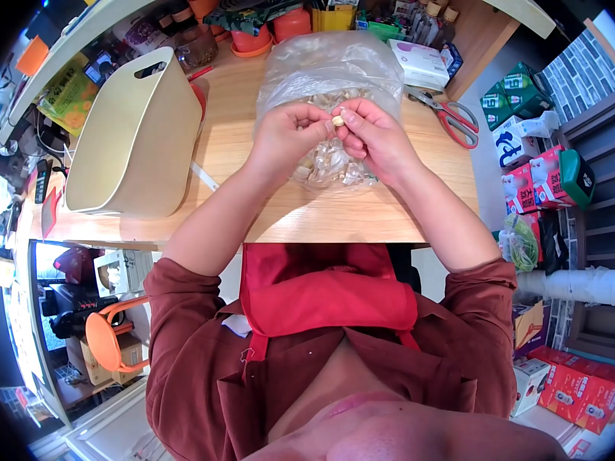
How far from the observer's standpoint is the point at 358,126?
24.7 cm

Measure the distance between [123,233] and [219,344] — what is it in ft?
1.029

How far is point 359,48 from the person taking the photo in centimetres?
26.7

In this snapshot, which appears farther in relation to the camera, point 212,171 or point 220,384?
point 212,171

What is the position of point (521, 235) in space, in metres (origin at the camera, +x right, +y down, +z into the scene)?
(1.035, 0.018, 0.791)

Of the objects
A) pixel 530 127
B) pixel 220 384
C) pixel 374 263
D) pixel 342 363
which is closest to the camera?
pixel 220 384

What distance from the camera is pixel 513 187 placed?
0.980 m

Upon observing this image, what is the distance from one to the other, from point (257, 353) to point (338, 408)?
151 millimetres

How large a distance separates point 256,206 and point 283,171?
6.0 cm

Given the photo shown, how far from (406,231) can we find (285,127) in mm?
225

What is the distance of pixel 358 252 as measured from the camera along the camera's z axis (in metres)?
0.616

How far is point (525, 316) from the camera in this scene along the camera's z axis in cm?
72.1

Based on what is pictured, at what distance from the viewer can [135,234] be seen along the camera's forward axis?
1.144 feet

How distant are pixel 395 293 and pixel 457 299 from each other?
0.305 ft

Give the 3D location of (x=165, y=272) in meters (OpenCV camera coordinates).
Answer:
(-0.186, 0.053, 0.265)

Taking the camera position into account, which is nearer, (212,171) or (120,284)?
(212,171)

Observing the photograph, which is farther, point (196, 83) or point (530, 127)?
point (530, 127)

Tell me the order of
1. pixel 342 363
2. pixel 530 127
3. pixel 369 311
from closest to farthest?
pixel 342 363 → pixel 369 311 → pixel 530 127

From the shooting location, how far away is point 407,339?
0.216 meters

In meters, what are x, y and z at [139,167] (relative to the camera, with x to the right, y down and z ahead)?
(-0.198, -0.074, 0.217)

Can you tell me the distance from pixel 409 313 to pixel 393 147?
7.64 inches

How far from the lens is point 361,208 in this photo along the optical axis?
0.338 meters

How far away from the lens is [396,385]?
6.55 inches
